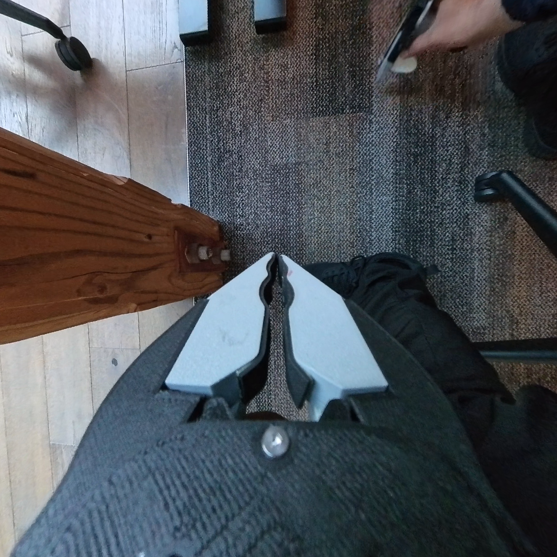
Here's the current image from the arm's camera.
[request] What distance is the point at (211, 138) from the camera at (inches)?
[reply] Maybe 23.7 in.
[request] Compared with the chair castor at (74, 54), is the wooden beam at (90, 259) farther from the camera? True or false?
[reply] False
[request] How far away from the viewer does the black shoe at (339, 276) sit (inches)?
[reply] 19.2 in.
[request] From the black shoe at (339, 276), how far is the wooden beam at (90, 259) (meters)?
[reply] 0.405 m
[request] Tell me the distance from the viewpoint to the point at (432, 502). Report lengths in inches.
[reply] The camera is 1.6 in from the point at (432, 502).
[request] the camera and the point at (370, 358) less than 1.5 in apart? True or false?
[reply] False
